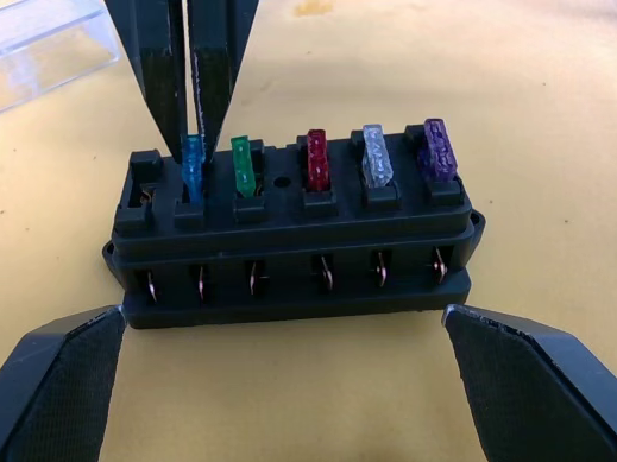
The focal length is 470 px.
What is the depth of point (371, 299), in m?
0.127
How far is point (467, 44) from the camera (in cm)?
20.9
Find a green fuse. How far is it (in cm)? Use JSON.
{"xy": [243, 166], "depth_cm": 12.1}
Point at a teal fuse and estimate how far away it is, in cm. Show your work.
Pixel: (194, 166)
Opposite edges: (193, 134), (193, 203)
Apparent size = 203 - 134 = 69 px
Actual size ~ 1.9 cm
Distance from the camera = focal length * actual size / apparent size = 470 * 1.9 / 69 = 12.9 cm
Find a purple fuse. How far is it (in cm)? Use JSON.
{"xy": [438, 147], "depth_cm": 11.9}
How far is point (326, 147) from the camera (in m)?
0.124
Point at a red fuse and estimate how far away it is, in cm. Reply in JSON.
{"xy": [316, 159], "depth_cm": 12.1}
